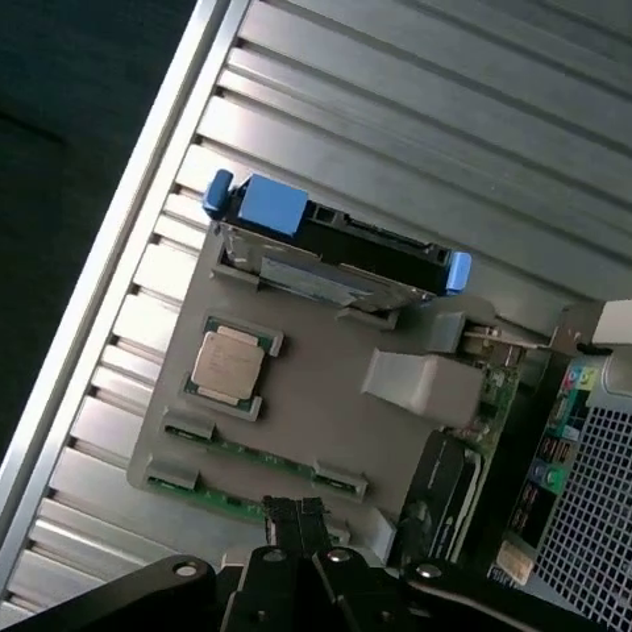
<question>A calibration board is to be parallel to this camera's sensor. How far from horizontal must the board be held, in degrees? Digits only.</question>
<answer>7</answer>
